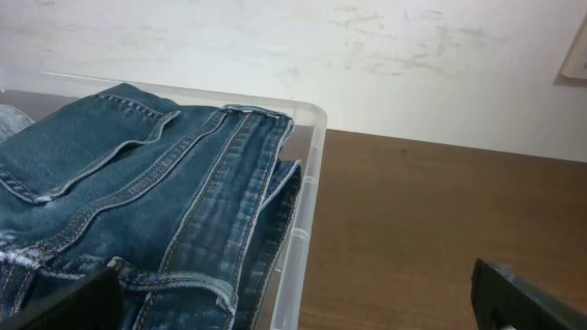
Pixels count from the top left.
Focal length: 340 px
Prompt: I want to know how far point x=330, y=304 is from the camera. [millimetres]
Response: 296

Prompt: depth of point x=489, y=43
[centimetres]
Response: 53.4

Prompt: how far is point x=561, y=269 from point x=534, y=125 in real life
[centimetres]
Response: 31.9

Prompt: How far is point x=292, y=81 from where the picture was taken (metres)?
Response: 0.605

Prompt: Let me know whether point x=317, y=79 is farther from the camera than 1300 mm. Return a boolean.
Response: false

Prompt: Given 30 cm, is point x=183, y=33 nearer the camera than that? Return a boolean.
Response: false

